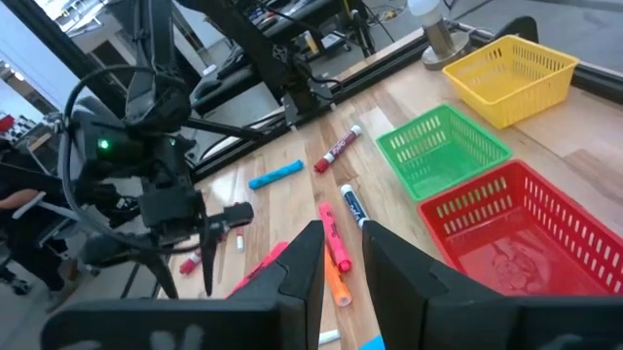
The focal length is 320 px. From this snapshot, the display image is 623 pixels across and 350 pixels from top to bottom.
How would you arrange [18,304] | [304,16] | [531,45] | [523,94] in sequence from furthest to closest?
[18,304] → [304,16] → [531,45] → [523,94]

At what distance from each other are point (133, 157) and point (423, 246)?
0.344 m

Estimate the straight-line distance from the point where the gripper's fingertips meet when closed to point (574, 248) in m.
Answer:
0.275

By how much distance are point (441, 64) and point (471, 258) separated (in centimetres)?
43.9

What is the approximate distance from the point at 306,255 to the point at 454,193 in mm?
293

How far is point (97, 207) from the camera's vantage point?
837 millimetres

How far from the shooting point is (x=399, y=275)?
71 mm

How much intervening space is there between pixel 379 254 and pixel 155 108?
36.8 cm

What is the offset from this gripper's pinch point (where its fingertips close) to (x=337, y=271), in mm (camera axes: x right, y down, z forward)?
(19, 97, 273)

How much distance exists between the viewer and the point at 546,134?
0.391m

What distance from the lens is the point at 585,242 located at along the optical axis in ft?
0.839

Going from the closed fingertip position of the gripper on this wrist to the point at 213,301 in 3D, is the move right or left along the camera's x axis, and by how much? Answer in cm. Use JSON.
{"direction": "left", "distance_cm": 2.2}

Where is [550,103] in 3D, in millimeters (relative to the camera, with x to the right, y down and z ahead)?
(314, -96, 413)

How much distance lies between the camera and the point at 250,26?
595 mm

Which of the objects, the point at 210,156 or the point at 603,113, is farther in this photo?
the point at 210,156

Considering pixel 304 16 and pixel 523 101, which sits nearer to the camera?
pixel 523 101

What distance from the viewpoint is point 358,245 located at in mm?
412

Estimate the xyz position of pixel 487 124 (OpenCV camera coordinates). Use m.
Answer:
(0.253, -0.075, 0.456)

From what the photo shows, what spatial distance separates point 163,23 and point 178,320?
0.483 metres

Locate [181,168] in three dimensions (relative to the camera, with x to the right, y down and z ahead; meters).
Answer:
(-0.162, -0.010, 0.390)

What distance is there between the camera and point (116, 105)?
0.688m

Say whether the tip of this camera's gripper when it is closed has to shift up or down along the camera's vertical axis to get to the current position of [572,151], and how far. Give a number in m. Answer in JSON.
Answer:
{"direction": "up", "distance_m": 0.047}

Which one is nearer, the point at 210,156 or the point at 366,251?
the point at 366,251

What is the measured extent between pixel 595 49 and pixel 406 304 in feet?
7.629

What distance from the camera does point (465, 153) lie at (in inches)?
16.81

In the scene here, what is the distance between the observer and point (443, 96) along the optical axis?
1.848 ft

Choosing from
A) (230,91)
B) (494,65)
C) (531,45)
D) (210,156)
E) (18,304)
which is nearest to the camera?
(531,45)
